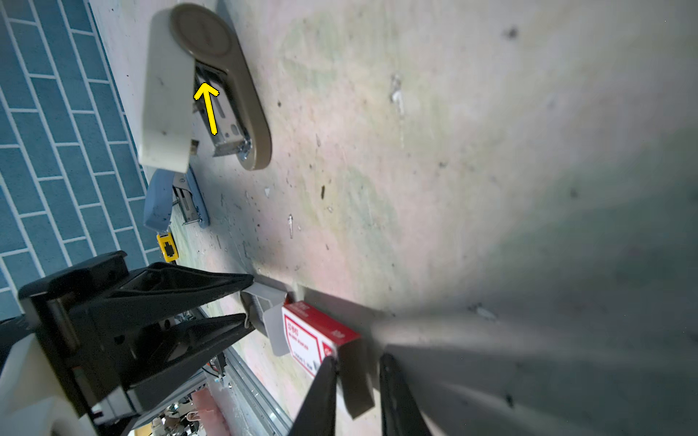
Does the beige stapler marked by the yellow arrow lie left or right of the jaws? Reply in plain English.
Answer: The answer is left.
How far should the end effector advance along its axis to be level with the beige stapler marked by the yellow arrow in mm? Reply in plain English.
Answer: Approximately 61 millimetres.
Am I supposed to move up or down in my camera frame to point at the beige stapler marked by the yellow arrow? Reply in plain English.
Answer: In the picture, up.
